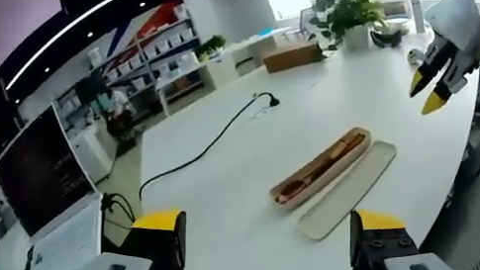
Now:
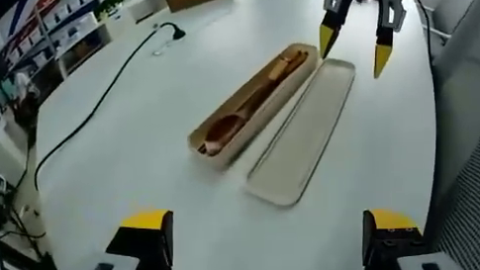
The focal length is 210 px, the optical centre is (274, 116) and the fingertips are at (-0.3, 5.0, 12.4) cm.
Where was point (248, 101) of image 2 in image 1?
[313, 172]
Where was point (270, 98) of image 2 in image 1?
[330, 169]
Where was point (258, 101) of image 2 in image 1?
[320, 172]
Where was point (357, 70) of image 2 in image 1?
[398, 151]
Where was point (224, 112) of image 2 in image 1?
[295, 177]
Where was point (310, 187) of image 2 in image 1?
[338, 228]
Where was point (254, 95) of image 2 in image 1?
[318, 168]
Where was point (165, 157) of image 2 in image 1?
[252, 201]
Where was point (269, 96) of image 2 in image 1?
[329, 168]
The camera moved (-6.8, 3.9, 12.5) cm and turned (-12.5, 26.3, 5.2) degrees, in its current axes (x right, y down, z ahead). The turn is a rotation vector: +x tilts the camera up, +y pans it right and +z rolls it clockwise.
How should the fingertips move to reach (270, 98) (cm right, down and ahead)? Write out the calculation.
In image 1: (330, 169)
Lens distortion: too large to triangulate
Depth ≈ 25.9 cm
Right of the camera = (x - centre x) × depth / focal length = (270 - 274) × 25.9 / 210 = -0.5 cm
Down from the camera = (y - centre y) × depth / focal length = (98 - 116) × 25.9 / 210 = -2.2 cm
Offset = (right, down, depth) - fingertips = (-0.5, -2.2, 25.9) - (-0.3, 5.0, 12.4) = (-0.2, -7.2, 13.5) cm
Would the fingertips close on that exact spot? no
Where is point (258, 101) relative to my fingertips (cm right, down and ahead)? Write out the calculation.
In image 1: (320, 172)
Lens distortion: too large to triangulate
Depth ≈ 26.0 cm
Right of the camera = (x - centre x) × depth / focal length = (258 - 274) × 26.0 / 210 = -2.0 cm
Down from the camera = (y - centre y) × depth / focal length = (101 - 116) × 26.0 / 210 = -1.9 cm
Offset = (right, down, depth) - fingertips = (-2.0, -1.9, 26.0) - (-0.3, 5.0, 12.4) = (-1.7, -6.9, 13.6) cm
Would the fingertips close on that exact spot? no
